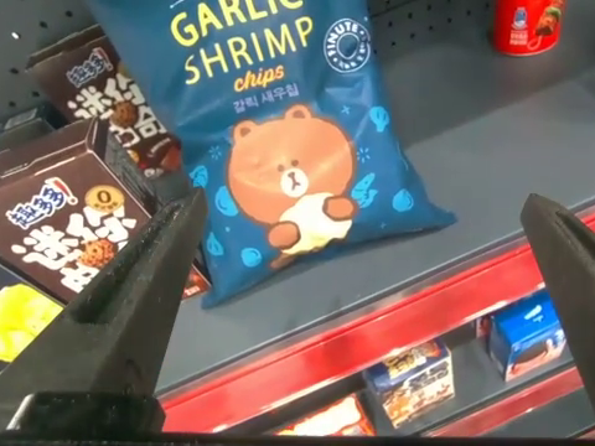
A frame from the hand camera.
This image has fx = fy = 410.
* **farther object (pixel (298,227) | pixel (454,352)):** pixel (454,352)
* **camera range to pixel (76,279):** 30cm
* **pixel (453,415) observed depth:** 60cm
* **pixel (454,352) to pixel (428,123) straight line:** 43cm
